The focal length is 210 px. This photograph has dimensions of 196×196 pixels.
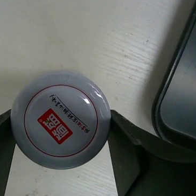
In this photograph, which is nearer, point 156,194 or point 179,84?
point 156,194

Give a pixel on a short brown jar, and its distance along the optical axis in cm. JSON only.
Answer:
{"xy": [60, 121], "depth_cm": 12.2}

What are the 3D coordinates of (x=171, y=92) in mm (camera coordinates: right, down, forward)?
(77, -6, 238)

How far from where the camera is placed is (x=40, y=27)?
8.35 inches

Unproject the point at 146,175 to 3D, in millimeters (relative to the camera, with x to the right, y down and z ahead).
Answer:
(17, 27, 78)

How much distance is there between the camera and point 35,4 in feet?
0.686

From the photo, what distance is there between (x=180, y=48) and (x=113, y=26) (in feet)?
0.225

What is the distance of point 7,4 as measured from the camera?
205 millimetres

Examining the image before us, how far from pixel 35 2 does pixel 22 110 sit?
5.58 inches

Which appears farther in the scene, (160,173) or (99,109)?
(99,109)

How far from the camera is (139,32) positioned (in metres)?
0.227

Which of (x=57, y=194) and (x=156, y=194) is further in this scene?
(x=57, y=194)

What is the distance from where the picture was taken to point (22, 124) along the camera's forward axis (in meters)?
0.119

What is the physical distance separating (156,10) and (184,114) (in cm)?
11.5

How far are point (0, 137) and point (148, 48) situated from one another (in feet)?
0.583

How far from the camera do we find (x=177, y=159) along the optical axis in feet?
0.220

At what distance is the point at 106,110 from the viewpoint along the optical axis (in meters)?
0.128

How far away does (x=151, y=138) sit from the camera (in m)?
0.097
